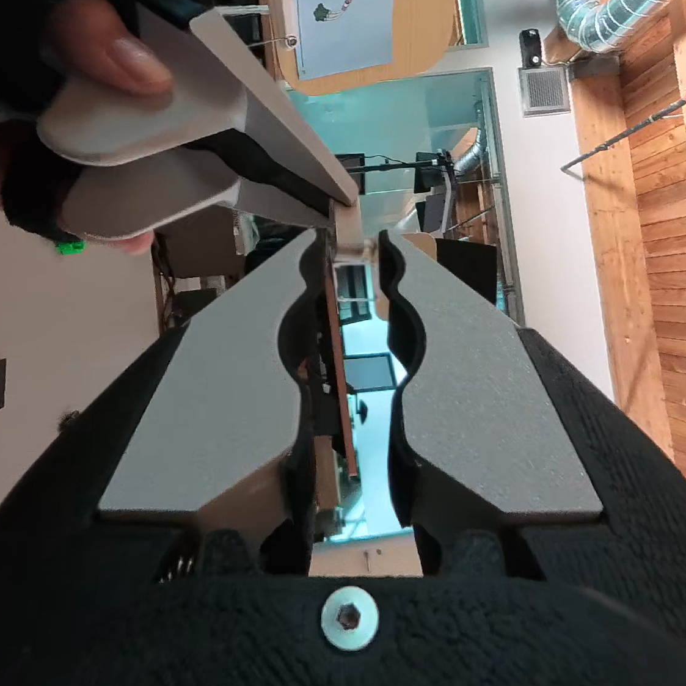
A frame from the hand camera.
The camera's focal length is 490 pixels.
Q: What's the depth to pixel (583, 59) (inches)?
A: The camera is 146.4 in from pixel (583, 59).
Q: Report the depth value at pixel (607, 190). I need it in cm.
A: Estimated at 384.2 cm.
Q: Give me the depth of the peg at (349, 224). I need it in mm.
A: 139 mm, roughly.
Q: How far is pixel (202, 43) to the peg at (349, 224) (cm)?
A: Somewhere around 6.1 cm.
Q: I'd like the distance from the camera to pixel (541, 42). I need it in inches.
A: 143.9 in, roughly.
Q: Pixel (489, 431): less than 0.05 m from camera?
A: No
